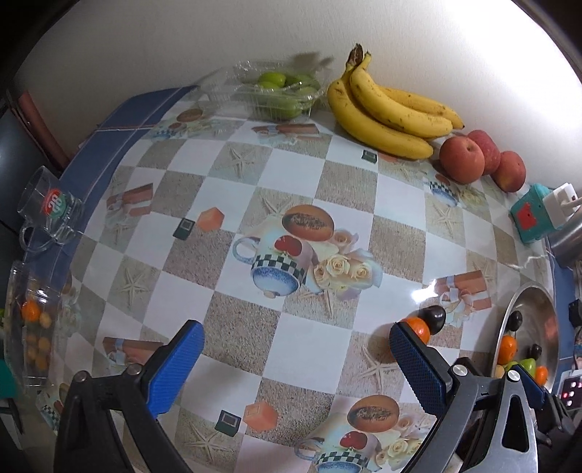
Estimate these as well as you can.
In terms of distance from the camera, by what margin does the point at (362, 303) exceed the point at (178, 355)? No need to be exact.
Around 5 inches
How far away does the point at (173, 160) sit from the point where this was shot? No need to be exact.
Around 10 inches
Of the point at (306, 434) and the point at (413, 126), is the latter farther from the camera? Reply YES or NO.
YES
